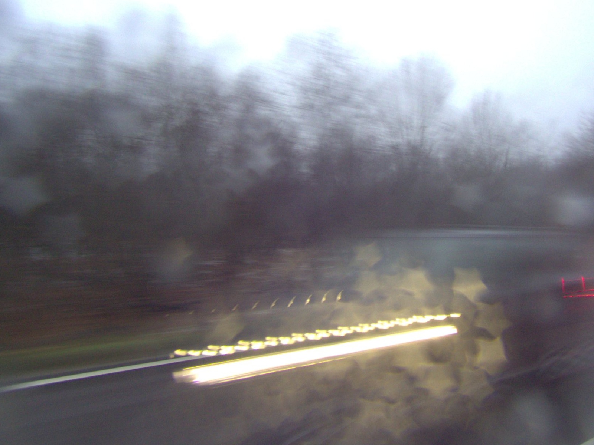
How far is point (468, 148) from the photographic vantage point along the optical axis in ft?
61.0

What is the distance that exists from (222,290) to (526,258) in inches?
530

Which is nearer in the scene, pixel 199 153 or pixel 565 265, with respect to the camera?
pixel 565 265

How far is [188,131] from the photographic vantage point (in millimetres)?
9862

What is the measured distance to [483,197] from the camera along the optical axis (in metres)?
16.7

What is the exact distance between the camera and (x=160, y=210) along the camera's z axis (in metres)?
11.0

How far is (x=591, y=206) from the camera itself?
2686cm

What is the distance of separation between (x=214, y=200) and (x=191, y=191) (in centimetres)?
111

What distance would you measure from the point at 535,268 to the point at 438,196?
16.0 m

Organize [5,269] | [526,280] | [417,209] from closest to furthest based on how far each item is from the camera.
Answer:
[526,280], [5,269], [417,209]

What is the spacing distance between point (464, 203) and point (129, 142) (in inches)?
670

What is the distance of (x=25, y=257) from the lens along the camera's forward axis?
1220 cm

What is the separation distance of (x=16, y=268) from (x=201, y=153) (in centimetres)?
598

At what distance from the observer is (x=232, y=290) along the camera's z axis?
53.2ft

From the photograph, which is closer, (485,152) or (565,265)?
(565,265)

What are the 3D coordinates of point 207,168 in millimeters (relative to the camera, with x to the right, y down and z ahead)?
(-2428, -1408, 10145)

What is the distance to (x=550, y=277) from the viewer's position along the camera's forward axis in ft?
11.4

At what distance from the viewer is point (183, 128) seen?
9218mm

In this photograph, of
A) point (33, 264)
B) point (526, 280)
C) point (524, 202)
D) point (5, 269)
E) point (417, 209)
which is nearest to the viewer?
point (526, 280)

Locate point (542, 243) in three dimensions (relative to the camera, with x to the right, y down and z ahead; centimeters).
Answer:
(290, 24, 412)

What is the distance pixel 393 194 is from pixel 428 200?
6.24 ft

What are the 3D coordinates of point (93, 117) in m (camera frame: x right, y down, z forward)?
(-4.48, -2.22, 8.41)

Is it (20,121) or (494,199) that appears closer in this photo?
(20,121)
